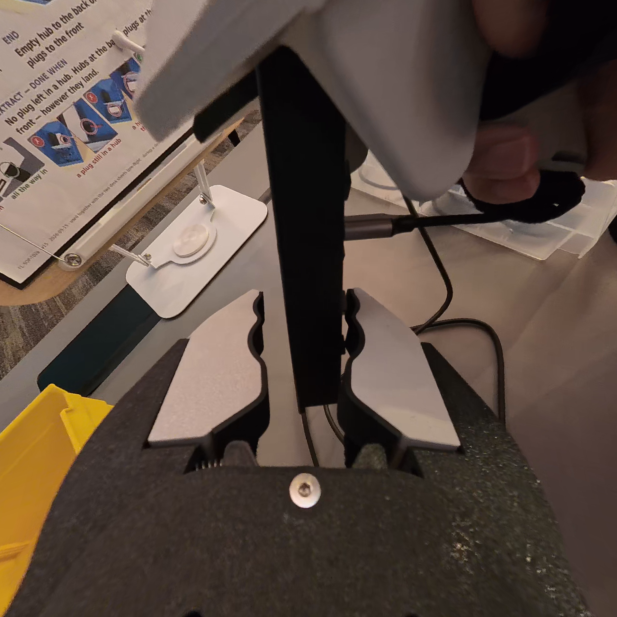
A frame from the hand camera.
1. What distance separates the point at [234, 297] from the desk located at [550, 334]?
0.330 metres
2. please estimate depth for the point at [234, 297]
0.342 metres
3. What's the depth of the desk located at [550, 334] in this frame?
0.222 metres
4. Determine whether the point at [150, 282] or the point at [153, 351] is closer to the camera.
the point at [153, 351]
